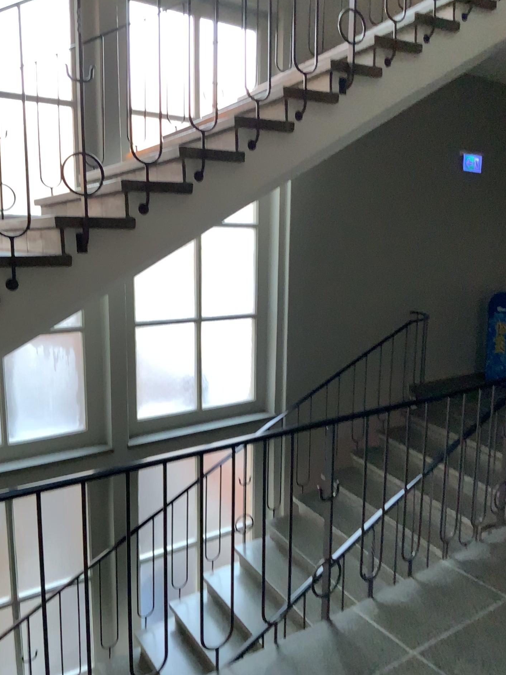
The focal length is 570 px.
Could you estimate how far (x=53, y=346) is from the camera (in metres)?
4.45

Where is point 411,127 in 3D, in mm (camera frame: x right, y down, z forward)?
(1078, -1425, 3886)

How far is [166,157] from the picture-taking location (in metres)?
2.76

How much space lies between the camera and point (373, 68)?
10.4 feet

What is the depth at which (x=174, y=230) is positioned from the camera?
8.97 feet

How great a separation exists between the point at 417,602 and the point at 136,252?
2095 mm

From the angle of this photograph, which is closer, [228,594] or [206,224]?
[206,224]

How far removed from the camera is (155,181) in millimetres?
2787

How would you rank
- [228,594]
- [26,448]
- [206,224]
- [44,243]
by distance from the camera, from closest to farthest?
[44,243] → [206,224] → [26,448] → [228,594]

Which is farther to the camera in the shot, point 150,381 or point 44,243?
point 150,381

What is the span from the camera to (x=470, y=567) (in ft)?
9.92

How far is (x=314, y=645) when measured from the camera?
2.47 m

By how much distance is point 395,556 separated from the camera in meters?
4.04

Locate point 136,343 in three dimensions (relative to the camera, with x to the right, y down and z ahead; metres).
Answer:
(-0.98, 0.05, 4.83)

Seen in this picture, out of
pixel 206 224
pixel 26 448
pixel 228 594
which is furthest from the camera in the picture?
pixel 228 594

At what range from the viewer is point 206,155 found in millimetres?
2790

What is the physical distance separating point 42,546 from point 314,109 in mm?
3576

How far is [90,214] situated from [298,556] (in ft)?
10.9

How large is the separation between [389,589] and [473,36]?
3.22 metres

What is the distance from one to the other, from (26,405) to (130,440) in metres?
0.93

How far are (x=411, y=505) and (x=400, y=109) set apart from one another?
2.69 meters

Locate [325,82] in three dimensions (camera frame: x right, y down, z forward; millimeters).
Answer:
(380, -1344, 3002)
